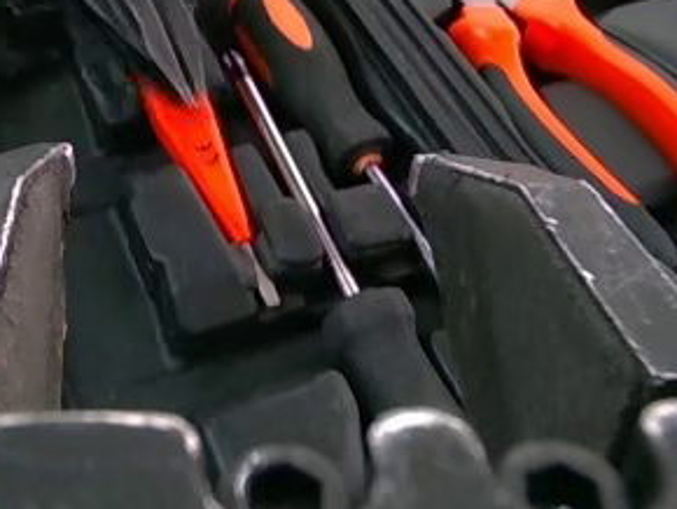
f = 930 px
[request] Which one's nearer, the slim all-orange tester screwdriver at <213, 159> or pixel <612, 302>?
[reply] pixel <612, 302>
[request] what is distance of pixel <164, 358> to the camera
Measure in inches.
[reply] 9.2 inches
[request] Give the depth of pixel <400, 194> relative to the camera. Measure in inches.
[reply] 10.1 inches
[request] Determine whether pixel <456, 40> or pixel <225, 258> is closer to the camera.
[reply] pixel <225, 258>
[request] What's the z-distance of pixel <117, 131> from the camera in inches?
[reply] 10.4 inches
